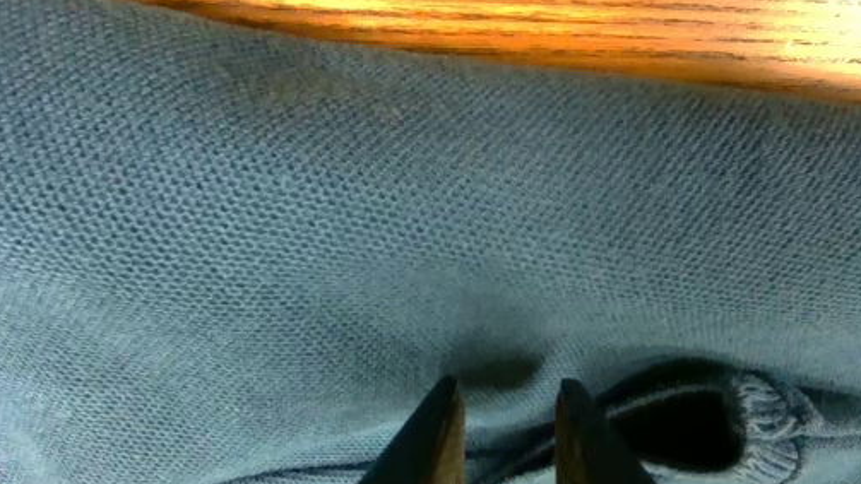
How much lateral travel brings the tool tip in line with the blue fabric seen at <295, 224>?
Left 2.5 centimetres
